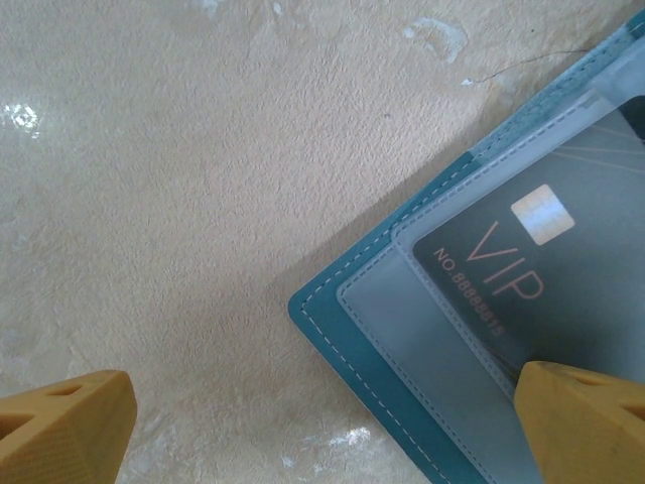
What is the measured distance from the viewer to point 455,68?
9.5 cm

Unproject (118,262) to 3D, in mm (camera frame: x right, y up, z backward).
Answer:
(-56, -6, -109)

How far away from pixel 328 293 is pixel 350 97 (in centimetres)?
5.0

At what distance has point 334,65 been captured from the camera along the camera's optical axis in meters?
0.098

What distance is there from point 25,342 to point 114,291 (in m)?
0.033

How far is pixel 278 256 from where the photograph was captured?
104 mm

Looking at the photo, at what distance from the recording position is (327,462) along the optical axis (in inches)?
4.24

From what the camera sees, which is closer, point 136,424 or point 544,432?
point 544,432

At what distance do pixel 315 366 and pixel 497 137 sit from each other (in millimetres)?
74

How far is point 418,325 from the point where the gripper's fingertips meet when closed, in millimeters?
27

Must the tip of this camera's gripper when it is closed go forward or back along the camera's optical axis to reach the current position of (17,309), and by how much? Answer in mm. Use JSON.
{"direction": "forward", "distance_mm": 19}

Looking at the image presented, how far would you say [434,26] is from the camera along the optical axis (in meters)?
0.095

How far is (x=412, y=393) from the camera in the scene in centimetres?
10.0

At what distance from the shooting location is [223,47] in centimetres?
10.1

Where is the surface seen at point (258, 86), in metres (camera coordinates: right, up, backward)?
(-0.015, 0.039, -0.101)

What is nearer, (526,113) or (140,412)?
(526,113)

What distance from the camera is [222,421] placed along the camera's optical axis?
11.0 cm

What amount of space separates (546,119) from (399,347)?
0.210ft

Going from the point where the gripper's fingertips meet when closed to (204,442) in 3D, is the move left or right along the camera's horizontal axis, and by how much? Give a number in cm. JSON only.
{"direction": "left", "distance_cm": 3.3}

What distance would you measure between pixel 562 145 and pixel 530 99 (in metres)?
0.014

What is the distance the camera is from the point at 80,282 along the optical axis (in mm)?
111

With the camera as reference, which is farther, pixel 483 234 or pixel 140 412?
pixel 140 412

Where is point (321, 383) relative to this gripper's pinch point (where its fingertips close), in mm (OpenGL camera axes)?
(0, -5, -12)

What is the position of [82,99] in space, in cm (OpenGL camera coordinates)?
(-6.4, 3.8, -10.6)

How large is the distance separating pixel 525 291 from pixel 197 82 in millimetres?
97
